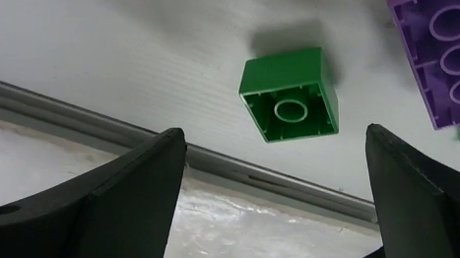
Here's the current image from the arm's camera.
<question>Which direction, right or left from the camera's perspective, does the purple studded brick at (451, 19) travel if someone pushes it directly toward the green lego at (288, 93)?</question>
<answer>left</answer>
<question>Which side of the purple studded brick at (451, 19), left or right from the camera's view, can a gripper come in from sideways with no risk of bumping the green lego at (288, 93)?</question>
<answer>right</answer>
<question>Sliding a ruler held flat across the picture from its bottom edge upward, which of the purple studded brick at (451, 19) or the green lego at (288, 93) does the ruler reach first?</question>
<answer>the green lego</answer>
